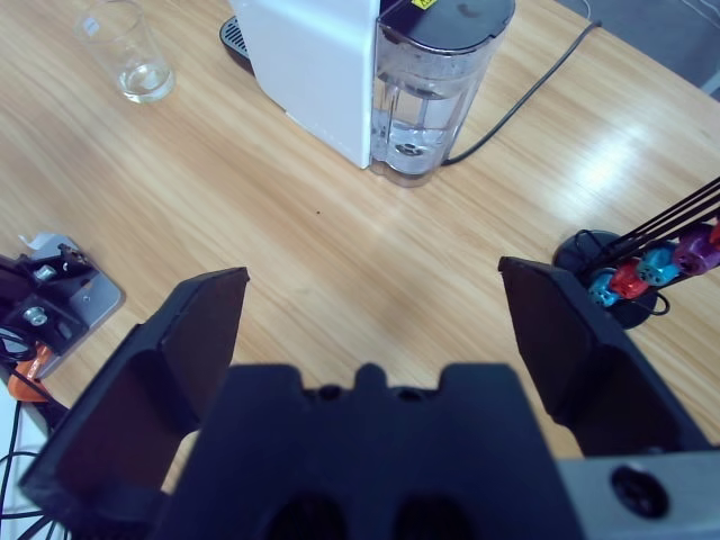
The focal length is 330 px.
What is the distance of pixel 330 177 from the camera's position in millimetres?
385

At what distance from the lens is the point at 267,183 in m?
0.38

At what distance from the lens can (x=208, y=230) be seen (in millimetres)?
360

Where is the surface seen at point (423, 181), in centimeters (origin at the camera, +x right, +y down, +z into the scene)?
(6.2, -11.8, 37.9)

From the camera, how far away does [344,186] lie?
15.05 inches

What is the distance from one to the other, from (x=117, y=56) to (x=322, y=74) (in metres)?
0.24

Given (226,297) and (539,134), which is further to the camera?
(539,134)

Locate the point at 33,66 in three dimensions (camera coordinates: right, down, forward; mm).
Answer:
(-451, -294, 421)

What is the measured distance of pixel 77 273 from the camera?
0.32 meters

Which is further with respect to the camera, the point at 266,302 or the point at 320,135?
the point at 320,135

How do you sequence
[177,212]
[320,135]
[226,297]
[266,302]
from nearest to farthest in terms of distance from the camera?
[226,297]
[266,302]
[177,212]
[320,135]

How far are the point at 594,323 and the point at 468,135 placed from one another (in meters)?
0.39

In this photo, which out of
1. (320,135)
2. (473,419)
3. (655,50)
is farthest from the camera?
(655,50)

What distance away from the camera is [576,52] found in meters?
0.46

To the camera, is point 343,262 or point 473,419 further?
point 343,262

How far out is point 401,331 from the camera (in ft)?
1.10

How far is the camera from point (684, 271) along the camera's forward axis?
23.7 centimetres

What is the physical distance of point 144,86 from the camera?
389 millimetres

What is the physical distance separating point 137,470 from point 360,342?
0.27 meters

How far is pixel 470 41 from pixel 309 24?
5.11 inches

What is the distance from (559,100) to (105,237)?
0.57 m

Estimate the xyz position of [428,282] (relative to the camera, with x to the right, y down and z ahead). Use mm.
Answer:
(62, -3, 352)

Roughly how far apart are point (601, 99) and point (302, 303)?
467 mm
